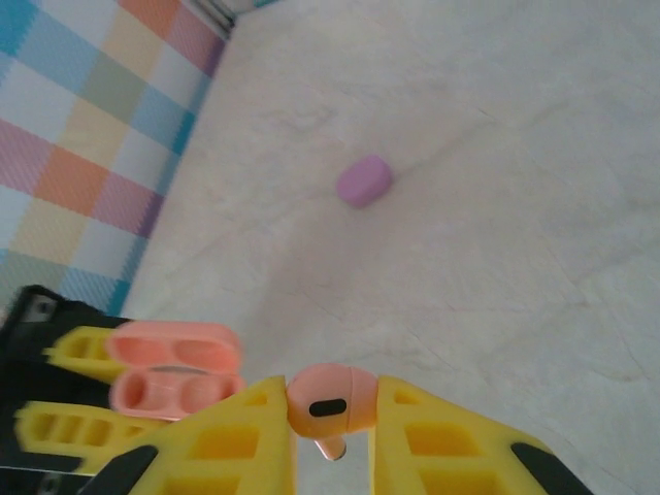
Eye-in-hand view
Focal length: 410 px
Operator: How much more distant than pixel (496, 159) is pixel (140, 194)?
Robot: About 37.6 cm further away.
Operator: depth from camera for the small lilac case at pixel (363, 179)
Robot: Roughly 41.8 cm.
Operator: What's the range from the camera to pixel (300, 275)?
Robot: About 45.9 cm.
Operator: what is distance of pixel (607, 406) to the camera
Robot: Around 26.5 cm.
Operator: I need to know: is pixel (479, 258) over 60 cm from the camera?
Robot: No
Operator: How far away does pixel (599, 37) sit from the point where this was shot?
Robot: Pixel (599, 37) sits about 34.6 cm away.
Operator: Depth estimate for pixel (497, 78), please.
Robot: Somewhere near 39.2 cm.
